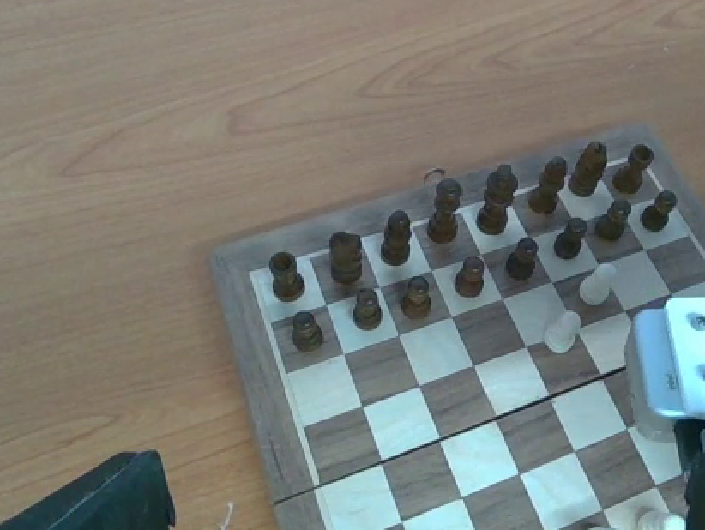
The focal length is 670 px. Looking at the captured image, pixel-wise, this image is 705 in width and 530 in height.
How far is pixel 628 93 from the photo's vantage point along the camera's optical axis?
0.459m

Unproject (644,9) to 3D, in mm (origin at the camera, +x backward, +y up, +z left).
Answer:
(-496, 199, -227)

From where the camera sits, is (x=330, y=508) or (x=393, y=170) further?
(x=393, y=170)

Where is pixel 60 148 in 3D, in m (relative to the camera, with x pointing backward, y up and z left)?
(-0.447, 0.075, 0.185)

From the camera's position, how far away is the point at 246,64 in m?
0.476

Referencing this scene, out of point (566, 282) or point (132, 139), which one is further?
point (132, 139)

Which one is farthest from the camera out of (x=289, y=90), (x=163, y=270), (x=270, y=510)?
(x=289, y=90)

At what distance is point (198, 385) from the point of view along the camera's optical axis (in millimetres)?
373

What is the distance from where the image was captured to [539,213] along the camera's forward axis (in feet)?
1.274

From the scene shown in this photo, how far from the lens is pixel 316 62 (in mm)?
476

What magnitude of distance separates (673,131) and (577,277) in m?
0.157

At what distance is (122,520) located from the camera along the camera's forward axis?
8.6 centimetres

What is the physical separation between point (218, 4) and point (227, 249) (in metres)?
0.222

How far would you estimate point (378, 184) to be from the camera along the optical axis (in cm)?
42.8

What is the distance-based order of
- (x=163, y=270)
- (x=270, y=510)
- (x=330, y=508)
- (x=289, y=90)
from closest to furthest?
(x=330, y=508) → (x=270, y=510) → (x=163, y=270) → (x=289, y=90)

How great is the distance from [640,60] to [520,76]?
0.094 m

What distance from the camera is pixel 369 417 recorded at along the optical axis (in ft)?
1.104

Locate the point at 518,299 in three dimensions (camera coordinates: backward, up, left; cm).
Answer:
(-36.3, -1.9, -9.2)

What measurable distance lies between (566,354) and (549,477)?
0.065 meters

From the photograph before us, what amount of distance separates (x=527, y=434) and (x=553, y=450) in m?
0.015

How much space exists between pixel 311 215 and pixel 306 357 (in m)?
0.103

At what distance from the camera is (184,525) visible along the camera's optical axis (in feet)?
1.119
